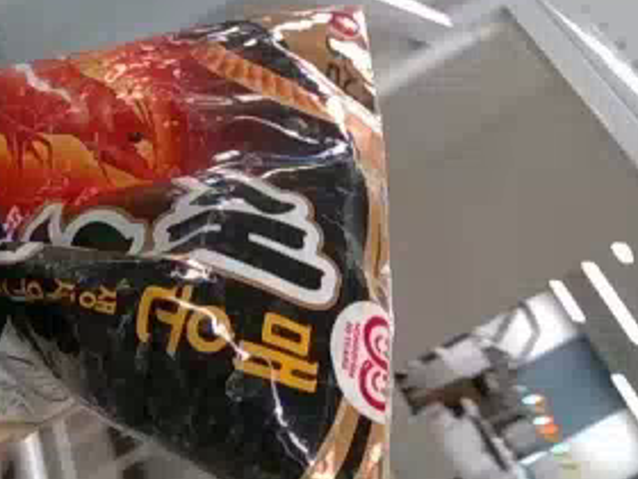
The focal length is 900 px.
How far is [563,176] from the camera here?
1853 millimetres

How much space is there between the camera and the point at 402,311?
201.6 centimetres

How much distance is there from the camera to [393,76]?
50.0 centimetres

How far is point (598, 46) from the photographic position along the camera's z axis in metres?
0.46

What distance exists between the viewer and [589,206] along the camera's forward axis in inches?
76.72

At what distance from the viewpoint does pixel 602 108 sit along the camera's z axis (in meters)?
0.44
